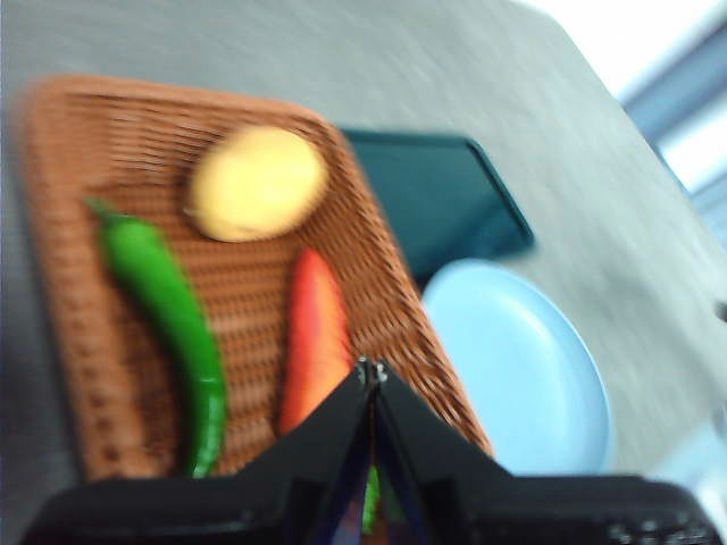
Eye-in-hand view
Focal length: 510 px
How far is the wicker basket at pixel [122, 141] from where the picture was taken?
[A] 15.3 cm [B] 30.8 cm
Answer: B
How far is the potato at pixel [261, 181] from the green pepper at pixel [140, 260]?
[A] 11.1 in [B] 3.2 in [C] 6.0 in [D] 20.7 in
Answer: B
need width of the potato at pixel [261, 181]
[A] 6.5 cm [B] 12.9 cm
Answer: A
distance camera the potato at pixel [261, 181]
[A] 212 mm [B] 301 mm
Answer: B
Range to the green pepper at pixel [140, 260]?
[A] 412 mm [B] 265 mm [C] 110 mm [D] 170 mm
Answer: B
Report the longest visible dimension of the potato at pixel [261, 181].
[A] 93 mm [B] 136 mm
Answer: A
